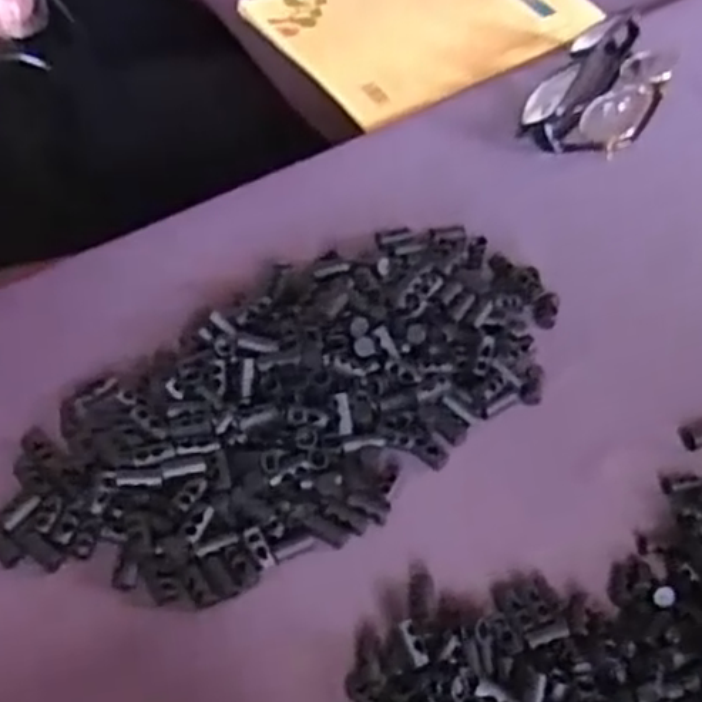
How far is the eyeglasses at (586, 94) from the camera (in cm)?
55.4
